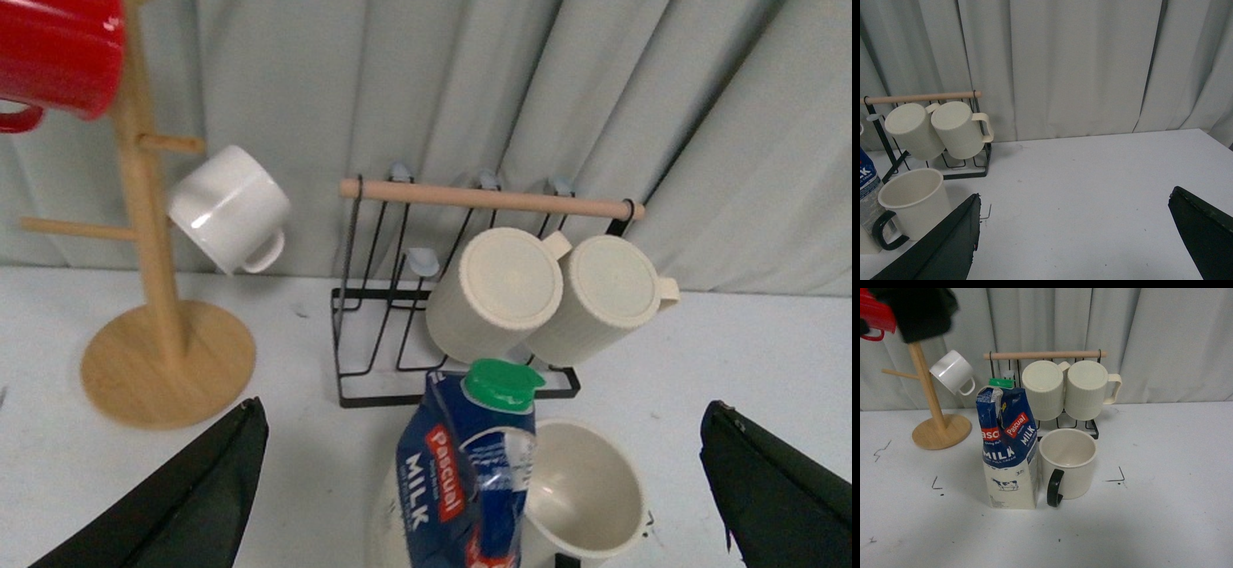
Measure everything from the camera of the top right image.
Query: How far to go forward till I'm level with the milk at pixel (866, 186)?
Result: 6.7 in forward.
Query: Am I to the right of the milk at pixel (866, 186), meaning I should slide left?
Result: yes
